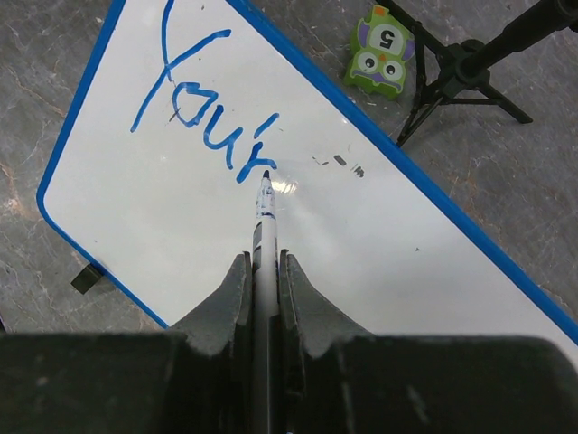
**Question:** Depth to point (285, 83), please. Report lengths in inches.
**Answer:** About 6.9 inches.

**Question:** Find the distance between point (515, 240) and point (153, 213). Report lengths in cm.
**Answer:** 32.1 centimetres or so.

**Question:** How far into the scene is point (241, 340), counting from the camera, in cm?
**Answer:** Maybe 7.2 centimetres.

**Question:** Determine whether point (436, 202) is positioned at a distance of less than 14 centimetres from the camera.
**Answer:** No.

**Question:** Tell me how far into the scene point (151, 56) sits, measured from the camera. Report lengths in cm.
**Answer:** About 18.9 centimetres from the camera.

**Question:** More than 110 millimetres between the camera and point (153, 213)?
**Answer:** Yes.

